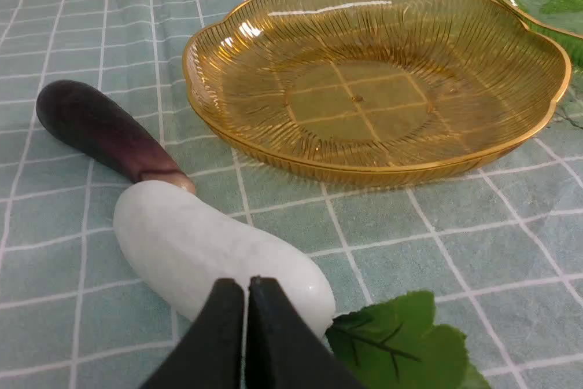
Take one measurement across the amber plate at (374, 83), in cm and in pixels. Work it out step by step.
Real size ≈ 23.4 cm
Edges: (183, 56), (555, 107)
Size in pixels = √((555 − 183)² + (107 − 56)²) = 375 px
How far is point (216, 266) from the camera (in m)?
0.212
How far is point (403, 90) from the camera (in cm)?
38.8
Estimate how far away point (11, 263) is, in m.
0.291
